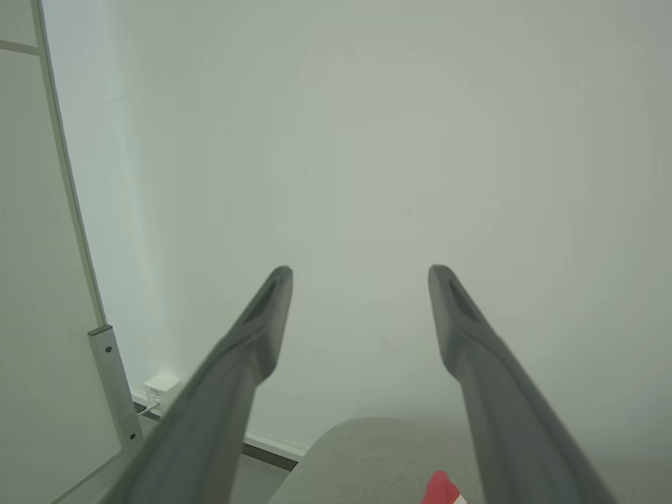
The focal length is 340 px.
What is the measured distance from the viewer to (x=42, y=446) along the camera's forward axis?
658 millimetres

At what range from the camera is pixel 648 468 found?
42.0 centimetres

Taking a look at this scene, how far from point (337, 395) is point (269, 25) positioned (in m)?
0.656

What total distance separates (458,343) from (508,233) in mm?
438

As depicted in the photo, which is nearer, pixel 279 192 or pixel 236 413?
pixel 236 413

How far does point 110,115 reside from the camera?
759 mm

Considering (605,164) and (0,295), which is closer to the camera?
(605,164)

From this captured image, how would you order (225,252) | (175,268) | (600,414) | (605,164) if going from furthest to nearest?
(175,268), (225,252), (600,414), (605,164)

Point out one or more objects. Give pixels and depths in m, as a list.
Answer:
- grey metal post (111, 378): 0.779 m
- white wall box (160, 386): 0.851 m

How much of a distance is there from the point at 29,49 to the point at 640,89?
3.262ft

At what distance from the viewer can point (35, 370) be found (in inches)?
25.73

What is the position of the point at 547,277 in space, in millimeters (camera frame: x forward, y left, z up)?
(447, -295, -35)

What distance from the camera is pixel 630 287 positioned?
40.4cm

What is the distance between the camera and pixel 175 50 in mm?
651

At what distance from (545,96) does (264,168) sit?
44.6 centimetres

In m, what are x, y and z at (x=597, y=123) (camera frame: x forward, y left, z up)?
(0.395, -0.324, 0.160)

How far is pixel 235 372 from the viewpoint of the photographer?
2.78 inches

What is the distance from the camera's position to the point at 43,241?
671 millimetres
